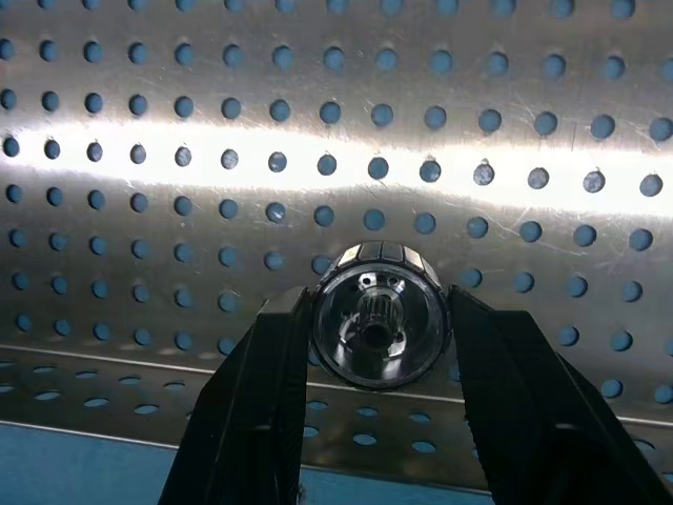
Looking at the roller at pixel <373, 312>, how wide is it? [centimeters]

Around 3.2 centimeters

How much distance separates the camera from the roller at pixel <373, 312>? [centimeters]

Around 9.8 centimeters

